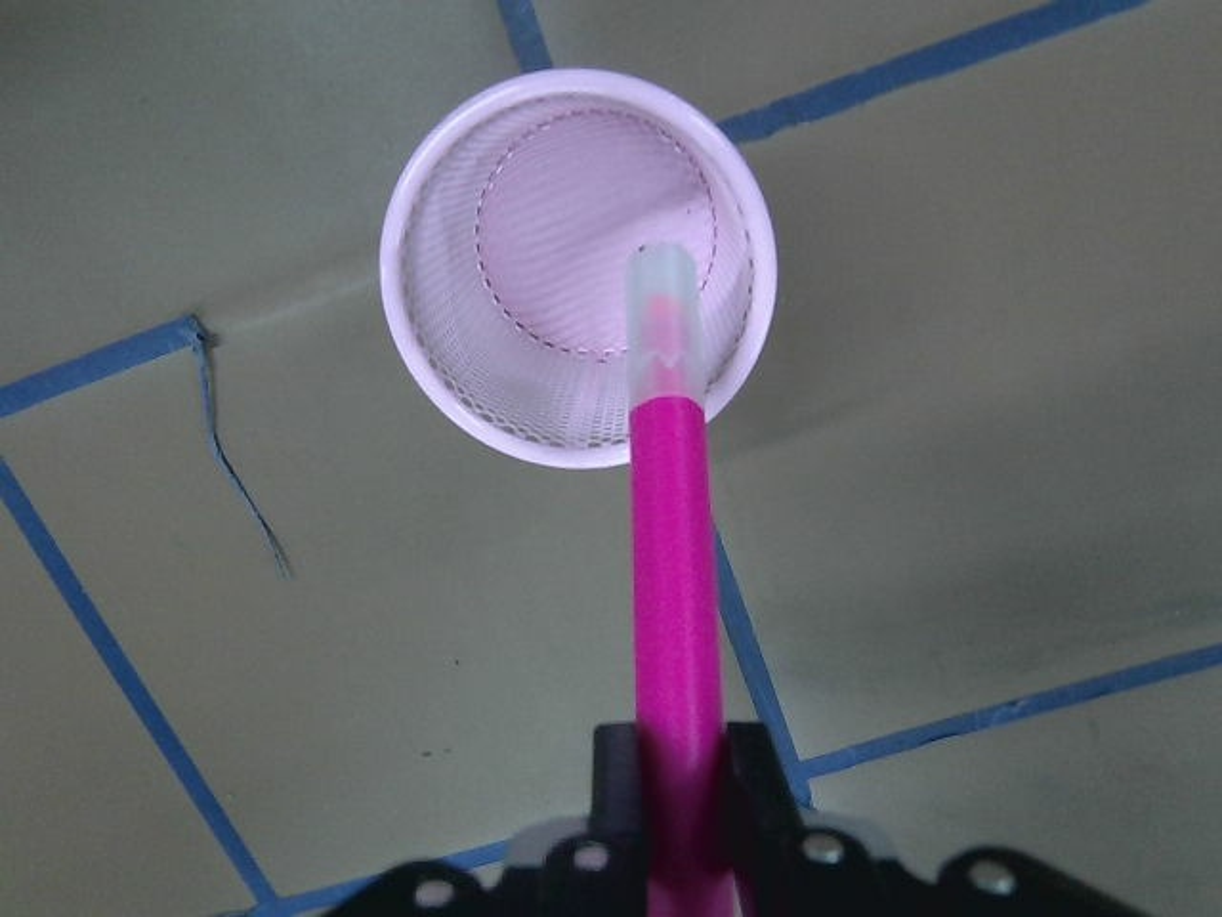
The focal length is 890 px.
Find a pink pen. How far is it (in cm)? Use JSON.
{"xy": [680, 725], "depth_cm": 14.8}
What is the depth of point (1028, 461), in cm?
31.6
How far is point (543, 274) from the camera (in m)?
0.291
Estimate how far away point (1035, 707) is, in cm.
35.1
